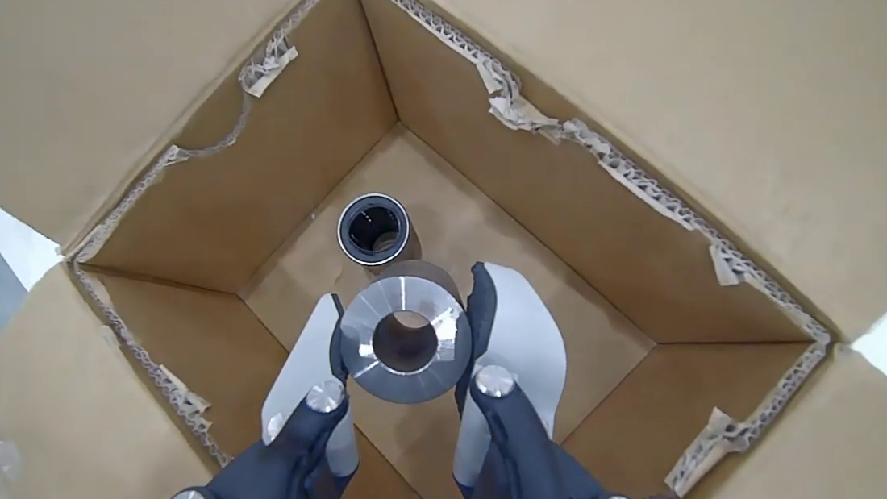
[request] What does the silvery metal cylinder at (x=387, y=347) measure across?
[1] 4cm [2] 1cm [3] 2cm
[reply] [1] 4cm
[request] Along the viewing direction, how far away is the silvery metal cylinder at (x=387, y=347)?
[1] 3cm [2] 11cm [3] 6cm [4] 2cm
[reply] [2] 11cm
